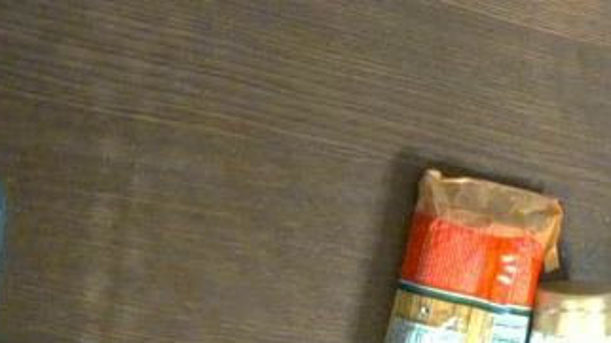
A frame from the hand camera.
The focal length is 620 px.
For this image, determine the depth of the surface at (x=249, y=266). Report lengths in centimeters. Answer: I'd say 36.0 cm.
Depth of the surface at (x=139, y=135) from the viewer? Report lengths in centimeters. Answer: 36.1 cm.
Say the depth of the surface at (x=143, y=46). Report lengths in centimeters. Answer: That's 36.5 cm.
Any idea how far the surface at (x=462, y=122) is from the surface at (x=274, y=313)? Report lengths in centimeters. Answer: It comes to 16.2 cm.
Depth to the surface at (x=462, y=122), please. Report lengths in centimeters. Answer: Somewhere near 37.6 cm.
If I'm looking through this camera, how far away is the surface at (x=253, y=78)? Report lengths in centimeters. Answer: 36.8 cm from the camera.
